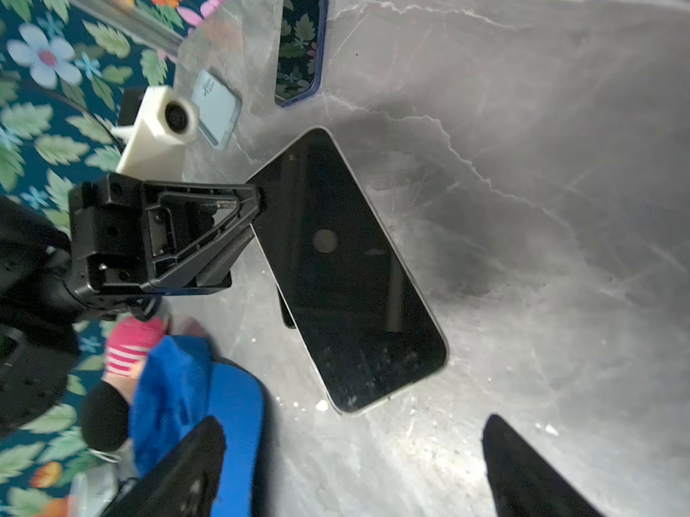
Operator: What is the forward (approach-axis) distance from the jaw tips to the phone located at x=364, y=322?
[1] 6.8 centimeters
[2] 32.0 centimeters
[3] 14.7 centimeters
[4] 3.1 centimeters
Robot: [1]
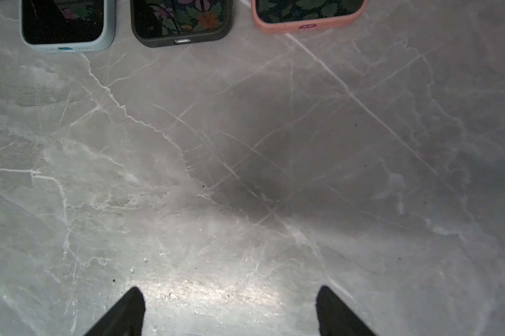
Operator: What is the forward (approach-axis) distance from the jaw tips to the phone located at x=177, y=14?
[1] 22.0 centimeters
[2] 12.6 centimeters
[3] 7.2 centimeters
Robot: [2]
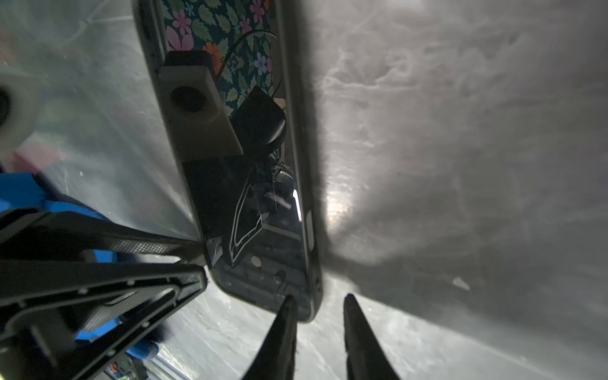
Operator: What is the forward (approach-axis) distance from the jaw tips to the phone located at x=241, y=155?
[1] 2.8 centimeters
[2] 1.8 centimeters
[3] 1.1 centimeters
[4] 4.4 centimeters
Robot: [1]
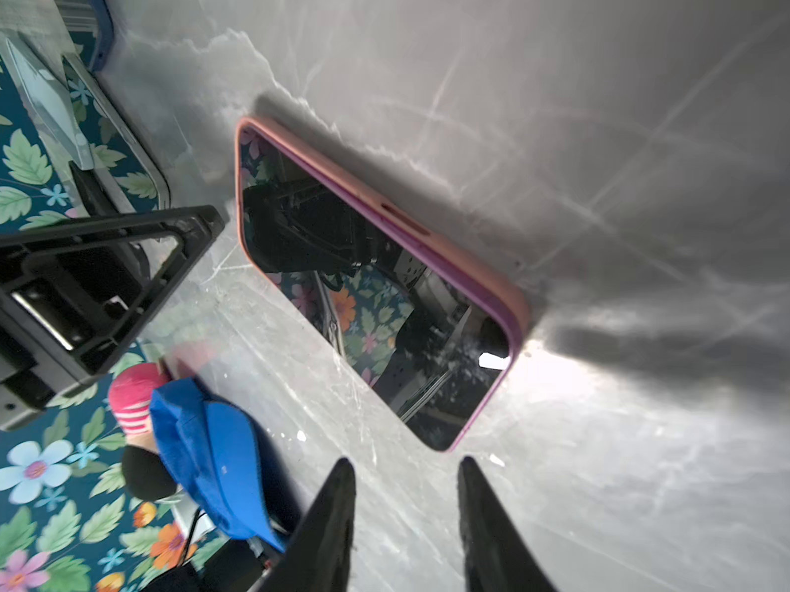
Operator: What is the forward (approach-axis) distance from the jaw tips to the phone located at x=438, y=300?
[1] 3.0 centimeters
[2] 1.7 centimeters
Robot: [1]
